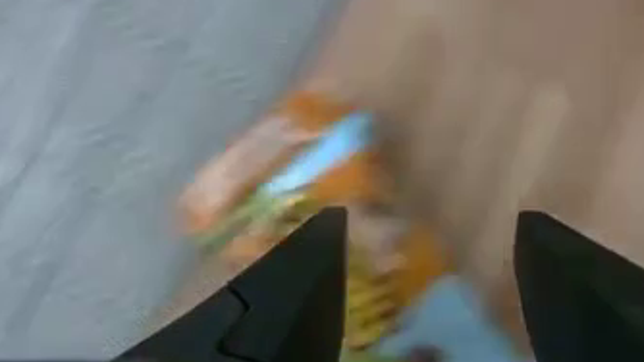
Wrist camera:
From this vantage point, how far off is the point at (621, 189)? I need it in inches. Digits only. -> 5.3
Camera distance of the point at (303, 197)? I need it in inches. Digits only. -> 4.9
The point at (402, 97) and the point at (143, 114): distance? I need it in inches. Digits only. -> 2.2
